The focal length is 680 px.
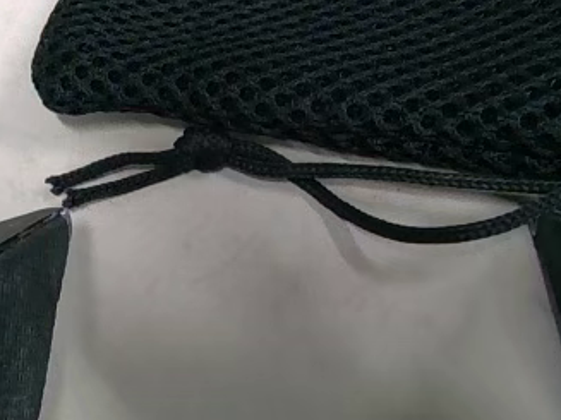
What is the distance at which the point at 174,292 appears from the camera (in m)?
0.102

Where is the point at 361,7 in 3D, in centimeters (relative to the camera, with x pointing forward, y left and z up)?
(11.1, -1.3, 3.3)

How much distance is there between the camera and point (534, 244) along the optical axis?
0.099m

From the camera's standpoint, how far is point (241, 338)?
0.323ft

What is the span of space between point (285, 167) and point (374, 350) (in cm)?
3.1

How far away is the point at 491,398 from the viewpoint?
9.2 cm

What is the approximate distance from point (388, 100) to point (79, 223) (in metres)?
0.052

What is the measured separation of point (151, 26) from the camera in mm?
115

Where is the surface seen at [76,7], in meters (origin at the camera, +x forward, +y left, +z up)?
(0.119, 0.037, 0.037)

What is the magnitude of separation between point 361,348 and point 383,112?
1.33 inches

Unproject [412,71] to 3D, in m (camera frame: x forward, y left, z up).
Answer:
(0.103, -0.020, 0.021)

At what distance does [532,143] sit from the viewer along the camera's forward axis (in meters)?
0.094

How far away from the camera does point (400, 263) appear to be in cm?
10.1

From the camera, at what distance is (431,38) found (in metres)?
0.105

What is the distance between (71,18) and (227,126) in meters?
0.037

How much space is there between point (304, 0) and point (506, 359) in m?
0.065

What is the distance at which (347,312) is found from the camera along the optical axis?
0.324 feet
